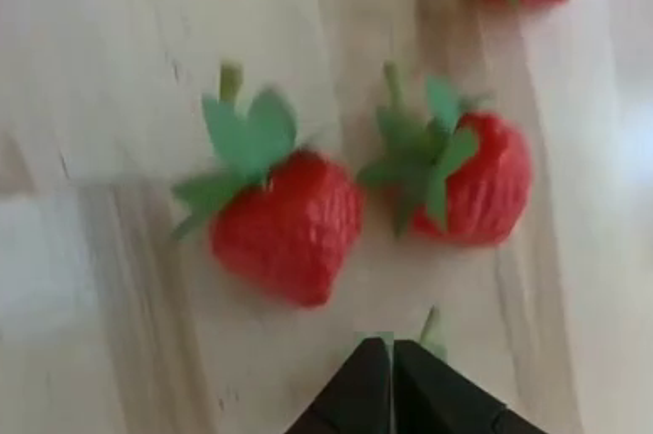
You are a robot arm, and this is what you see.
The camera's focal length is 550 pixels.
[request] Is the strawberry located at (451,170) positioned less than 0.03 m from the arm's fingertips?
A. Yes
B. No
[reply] B
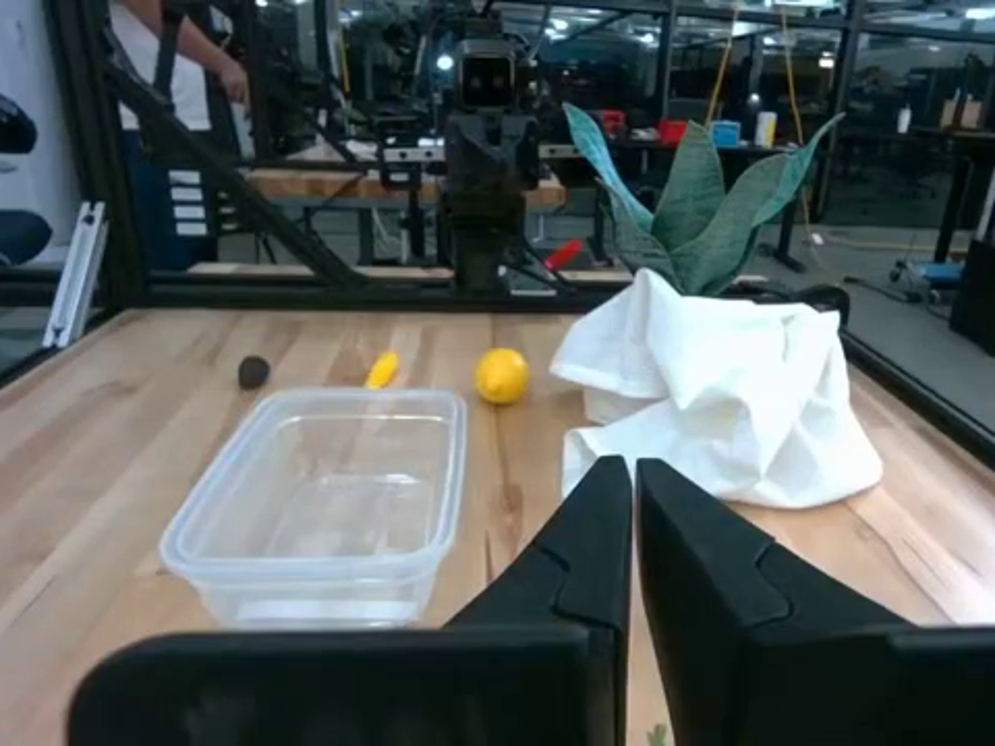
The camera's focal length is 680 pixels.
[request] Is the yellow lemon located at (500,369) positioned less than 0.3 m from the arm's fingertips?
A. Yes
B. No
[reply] B
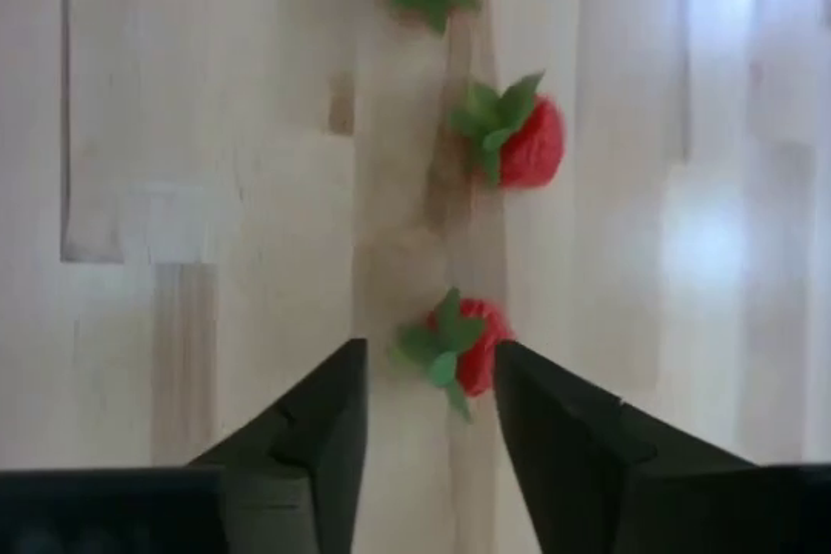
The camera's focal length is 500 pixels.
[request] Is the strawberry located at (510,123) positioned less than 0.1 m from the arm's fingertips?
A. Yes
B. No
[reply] A
